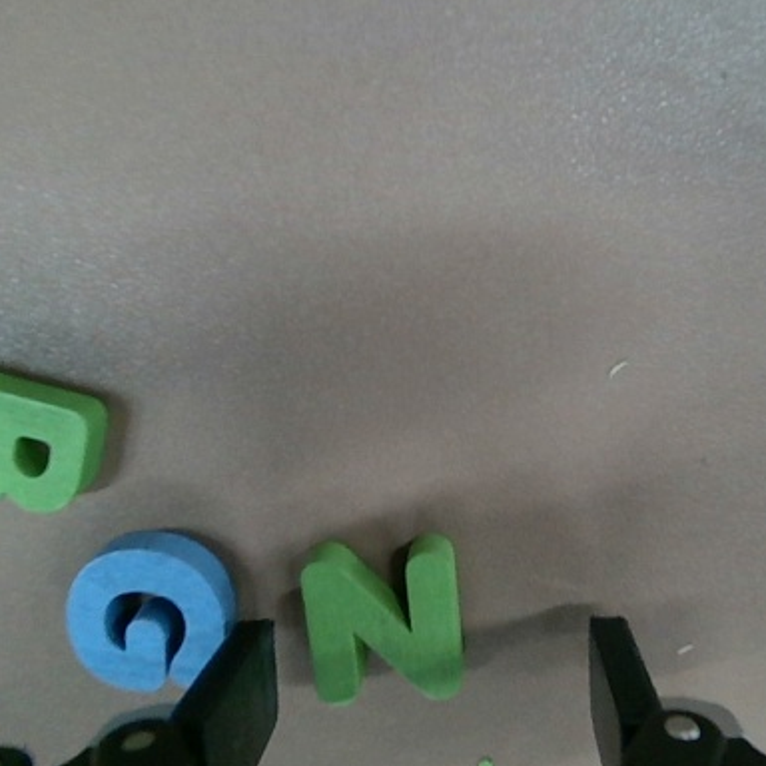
1. What's the distance between the gripper's fingertips and the green letter at (354,615)?
A. 2.5 cm
B. 1.3 cm
A. 2.5 cm
